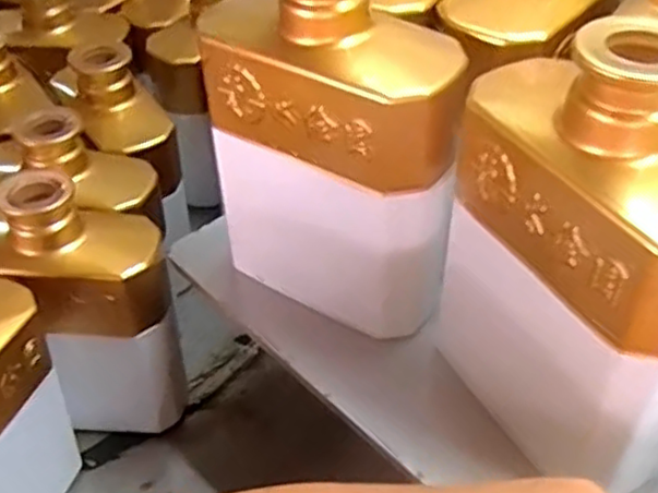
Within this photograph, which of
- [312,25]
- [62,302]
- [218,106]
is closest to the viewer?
[312,25]

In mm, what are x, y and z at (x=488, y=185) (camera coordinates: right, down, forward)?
(56, -21, 271)

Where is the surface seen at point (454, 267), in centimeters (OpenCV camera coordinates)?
(5.2, 1.0, 31.7)

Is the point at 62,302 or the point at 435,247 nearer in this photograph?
the point at 435,247

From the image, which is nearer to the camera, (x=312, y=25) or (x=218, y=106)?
(x=312, y=25)

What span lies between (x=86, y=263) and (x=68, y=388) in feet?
0.302

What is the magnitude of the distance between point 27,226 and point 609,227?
27.7cm

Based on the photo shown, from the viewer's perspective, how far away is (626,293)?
22.6cm

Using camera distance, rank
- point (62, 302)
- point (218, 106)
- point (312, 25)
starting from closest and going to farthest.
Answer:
point (312, 25) → point (218, 106) → point (62, 302)

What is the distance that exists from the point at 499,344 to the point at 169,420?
23.2 cm

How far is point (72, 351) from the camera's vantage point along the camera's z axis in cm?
41.1

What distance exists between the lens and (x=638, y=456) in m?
0.283

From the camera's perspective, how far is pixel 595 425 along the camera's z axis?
0.866 ft

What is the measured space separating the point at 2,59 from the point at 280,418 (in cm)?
29.2

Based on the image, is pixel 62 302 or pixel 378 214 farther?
pixel 62 302

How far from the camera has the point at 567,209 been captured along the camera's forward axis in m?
0.237

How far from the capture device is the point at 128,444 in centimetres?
45.2

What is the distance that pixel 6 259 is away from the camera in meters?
0.380

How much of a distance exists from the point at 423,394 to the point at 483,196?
12.2 centimetres

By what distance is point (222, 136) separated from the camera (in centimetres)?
34.0

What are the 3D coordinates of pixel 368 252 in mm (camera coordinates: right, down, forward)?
(17, 3, 330)

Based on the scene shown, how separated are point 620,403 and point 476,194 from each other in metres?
0.088

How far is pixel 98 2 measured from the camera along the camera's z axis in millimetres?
591
